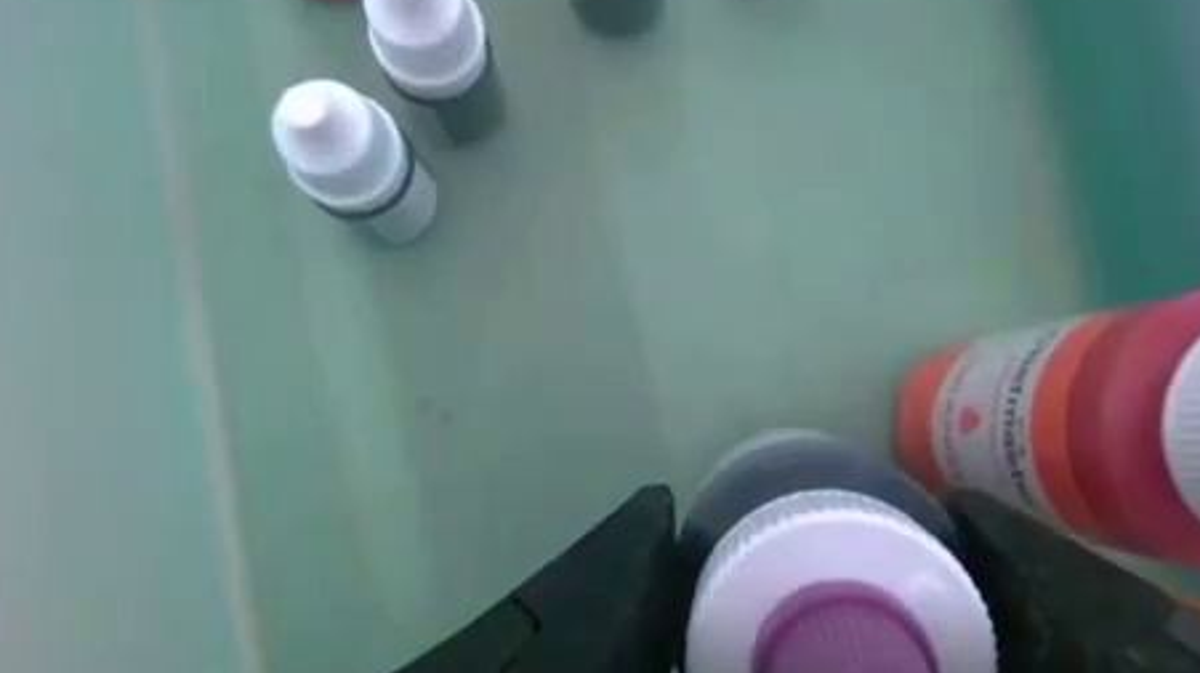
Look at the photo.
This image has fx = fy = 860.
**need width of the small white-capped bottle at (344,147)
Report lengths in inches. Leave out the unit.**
0.7

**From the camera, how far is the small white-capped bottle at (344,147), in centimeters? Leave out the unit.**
12.5

